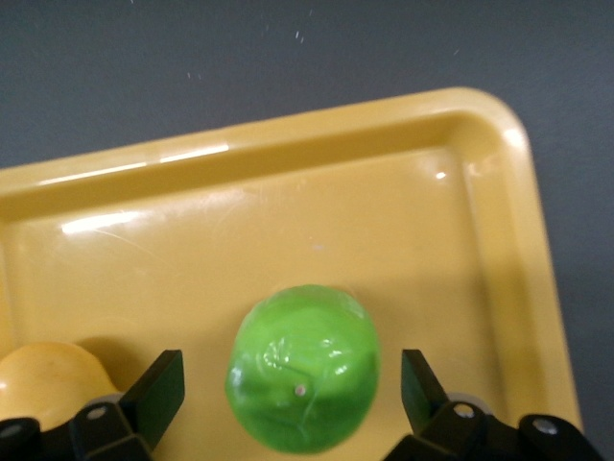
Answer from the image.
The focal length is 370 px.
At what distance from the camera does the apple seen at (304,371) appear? Roughly 14.5 cm from the viewpoint.
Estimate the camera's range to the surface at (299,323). Close to 15.3 cm.
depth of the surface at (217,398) Somewhere near 21.2 cm.
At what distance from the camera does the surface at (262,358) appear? 14.8 cm or so.
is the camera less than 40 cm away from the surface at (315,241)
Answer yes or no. Yes.
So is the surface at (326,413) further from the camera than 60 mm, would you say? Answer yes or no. Yes.
